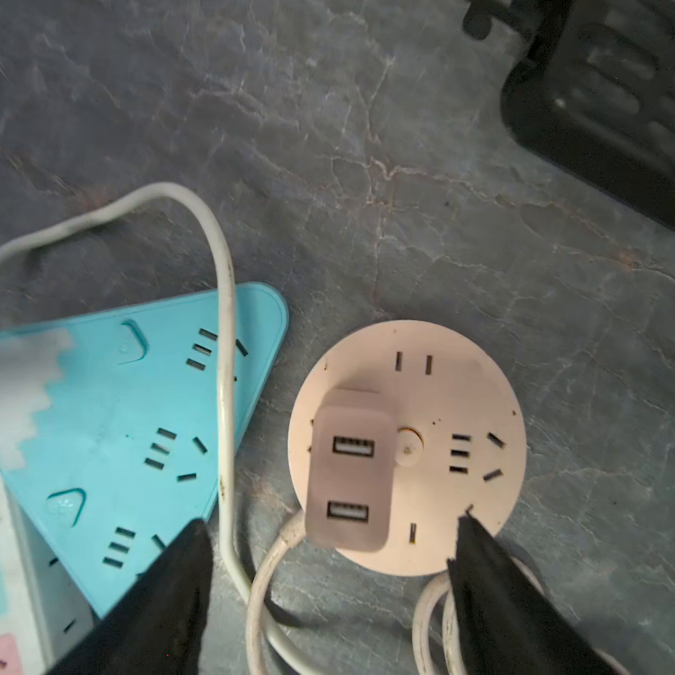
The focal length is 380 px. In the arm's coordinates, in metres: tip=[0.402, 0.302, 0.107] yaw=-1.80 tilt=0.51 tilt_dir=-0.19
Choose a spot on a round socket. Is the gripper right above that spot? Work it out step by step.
Round socket: at (446, 386)
Going straight down, the gripper lands at: (329, 515)
Gap right in the image ≈ 0.049 m
Gap up in the image ≈ 0.032 m
Image right, in the arm's axes = (cos(yaw), sin(yaw)) = (cos(-1.80), sin(-1.80)) = (-0.227, -0.974)
Image up, in the arm's axes = (-sin(yaw), cos(yaw)) = (0.974, -0.227)
Move = gap right × image right + gap up × image up = 0.049 × (-0.227, -0.974) + 0.032 × (0.974, -0.227) = (0.020, -0.055) m
Goal = tip + move = (0.402, 0.302) + (0.020, -0.055) = (0.422, 0.247) m
Distance to move = √(0.020² + (-0.055)²) = 0.059 m
Lined up (within 0.02 m)? 0.059 ≥ 0.02, so no
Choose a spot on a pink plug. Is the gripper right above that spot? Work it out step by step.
Pink plug: at (348, 473)
Going straight down, the gripper lands at: (329, 515)
Gap right in the image ≈ 0.006 m
Gap up in the image ≈ 0.012 m
Image right, in the arm's axes = (cos(yaw), sin(yaw)) = (cos(-1.80), sin(-1.80)) = (-0.227, -0.974)
Image up, in the arm's axes = (-sin(yaw), cos(yaw)) = (0.974, -0.227)
Move = gap right × image right + gap up × image up = 0.006 × (-0.227, -0.974) + 0.012 × (0.974, -0.227) = (0.010, -0.009) m
Goal = tip + move = (0.402, 0.302) + (0.010, -0.009) = (0.412, 0.293) m
Distance to move = √(0.010² + (-0.009)²) = 0.013 m
Lined up (within 0.02 m)? 0.013 < 0.02, so yes
